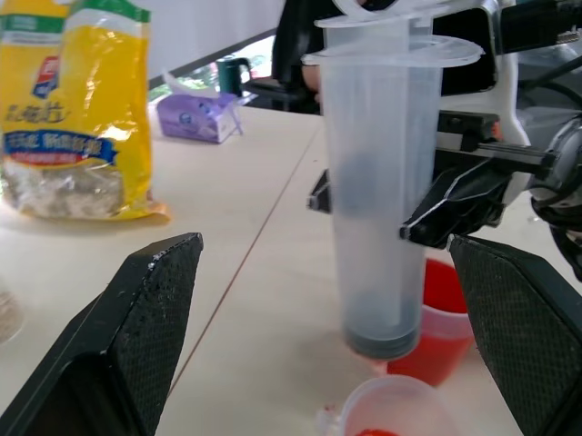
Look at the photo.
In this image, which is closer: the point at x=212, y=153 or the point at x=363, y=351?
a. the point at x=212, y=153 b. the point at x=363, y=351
b

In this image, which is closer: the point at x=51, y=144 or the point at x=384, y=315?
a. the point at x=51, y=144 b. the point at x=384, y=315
b

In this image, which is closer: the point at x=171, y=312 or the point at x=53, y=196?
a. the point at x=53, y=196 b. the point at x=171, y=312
b

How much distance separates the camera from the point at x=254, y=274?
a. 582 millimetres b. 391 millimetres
b

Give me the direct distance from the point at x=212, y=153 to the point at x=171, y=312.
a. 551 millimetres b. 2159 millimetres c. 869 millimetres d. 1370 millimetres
a

